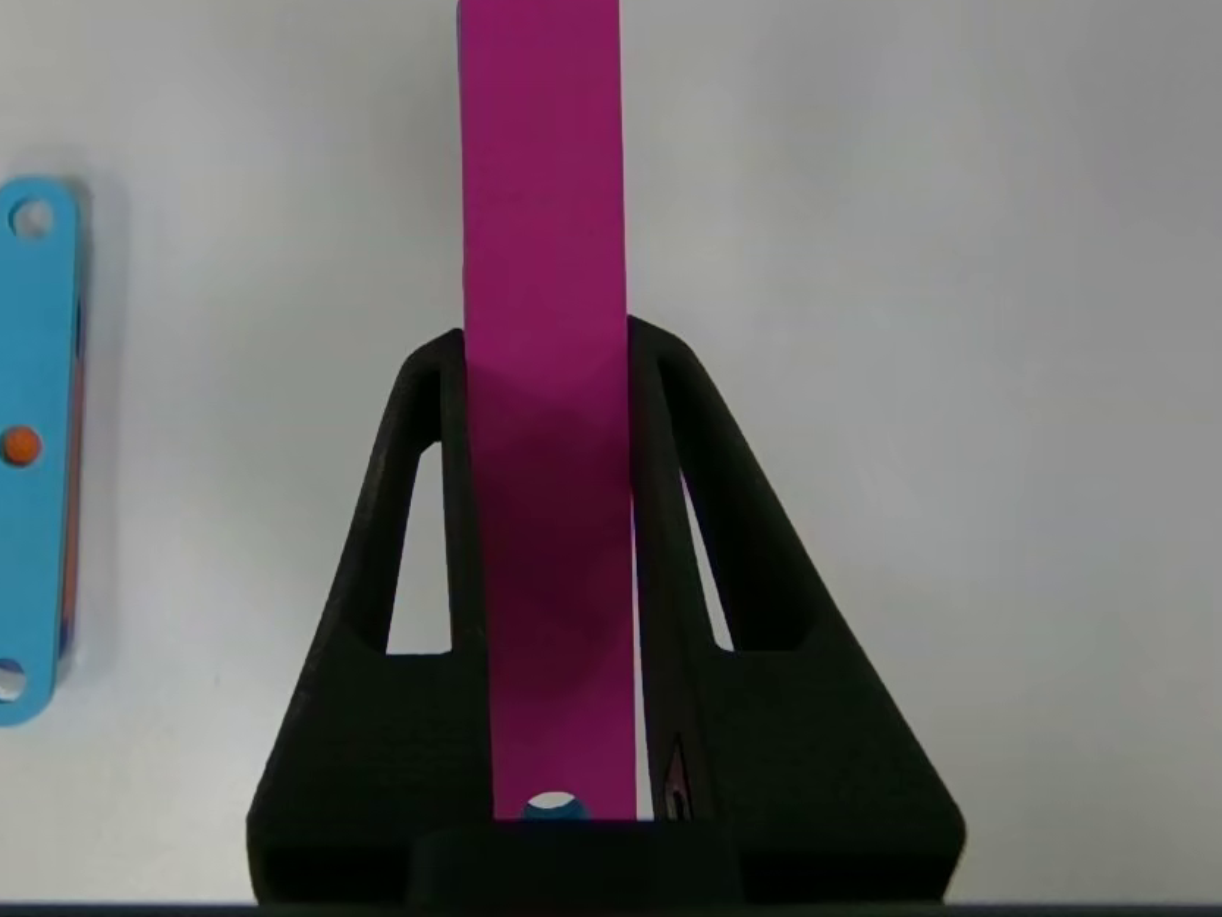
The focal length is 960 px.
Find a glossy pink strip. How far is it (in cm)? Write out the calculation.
Position in the image: (540, 228)
Endpoints: (464, 345), (628, 336)
Apparent span = sqrt((628 - 464)^2 + (345 - 336)^2) = 164 px
Actual span ≈ 2.1 cm
Distance = focal length * actual span / apparent span = 960 * 2.1 / 164 = 12.3 cm
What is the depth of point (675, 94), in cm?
23.8
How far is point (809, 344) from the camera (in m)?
0.236
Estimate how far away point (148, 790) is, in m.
0.216
